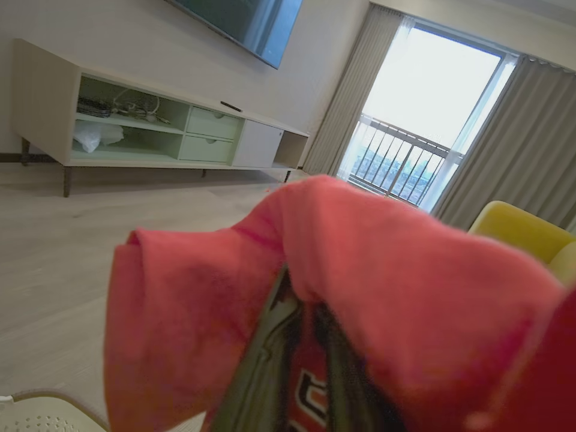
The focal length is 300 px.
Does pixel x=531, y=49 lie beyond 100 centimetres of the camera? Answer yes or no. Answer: yes
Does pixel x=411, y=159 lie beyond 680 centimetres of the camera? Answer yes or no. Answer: no
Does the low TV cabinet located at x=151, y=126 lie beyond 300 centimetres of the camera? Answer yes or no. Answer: no
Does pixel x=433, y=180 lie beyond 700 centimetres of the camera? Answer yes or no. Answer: no
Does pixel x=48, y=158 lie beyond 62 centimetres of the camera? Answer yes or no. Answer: yes
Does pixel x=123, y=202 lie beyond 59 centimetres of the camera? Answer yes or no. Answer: yes
